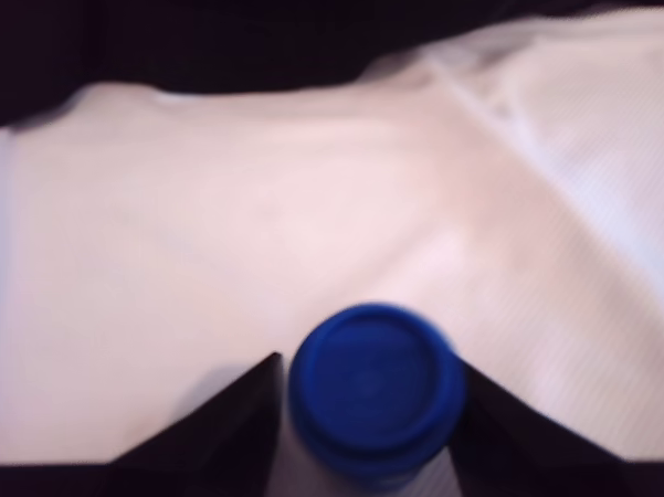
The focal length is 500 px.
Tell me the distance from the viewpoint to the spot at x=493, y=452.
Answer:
4 inches.
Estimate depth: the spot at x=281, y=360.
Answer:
5 inches.
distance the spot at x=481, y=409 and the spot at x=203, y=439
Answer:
2 inches.
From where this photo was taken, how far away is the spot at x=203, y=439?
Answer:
3 inches.
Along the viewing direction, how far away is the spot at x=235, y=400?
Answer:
4 inches.
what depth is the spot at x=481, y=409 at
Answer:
4 inches.
